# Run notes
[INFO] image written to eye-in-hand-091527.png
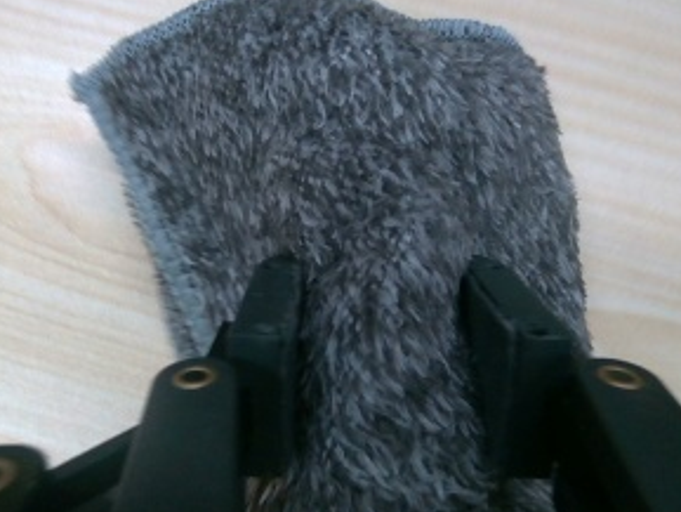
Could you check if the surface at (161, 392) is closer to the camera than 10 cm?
yes
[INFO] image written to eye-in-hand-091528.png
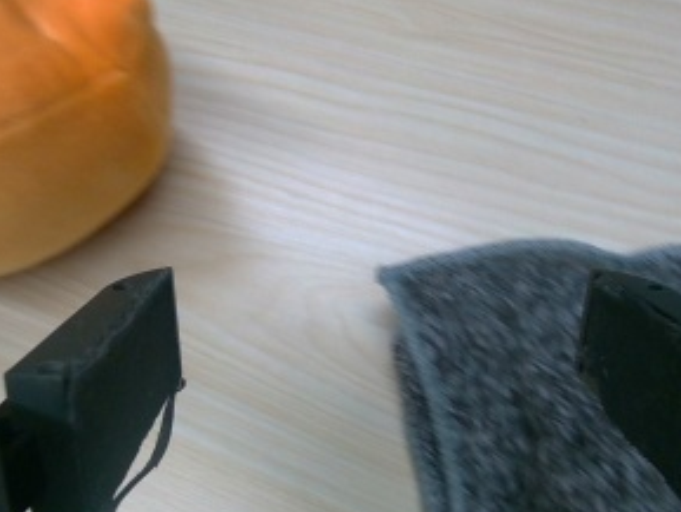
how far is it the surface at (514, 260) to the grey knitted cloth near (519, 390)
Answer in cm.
Somewhere around 4.5 cm.
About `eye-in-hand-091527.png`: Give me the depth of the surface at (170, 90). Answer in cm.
It's roughly 11.7 cm from the lens.
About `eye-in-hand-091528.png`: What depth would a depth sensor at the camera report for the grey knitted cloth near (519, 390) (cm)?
That's 17.0 cm.
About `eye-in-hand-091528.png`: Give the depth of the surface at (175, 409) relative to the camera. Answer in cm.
Somewhere near 19.0 cm.
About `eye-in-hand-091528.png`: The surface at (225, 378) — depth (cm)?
Roughly 19.4 cm.
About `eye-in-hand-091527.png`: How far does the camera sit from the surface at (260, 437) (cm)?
I'd estimate 7.4 cm.
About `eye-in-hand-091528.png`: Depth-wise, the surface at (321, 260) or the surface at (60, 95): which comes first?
The nearer one is the surface at (60, 95).
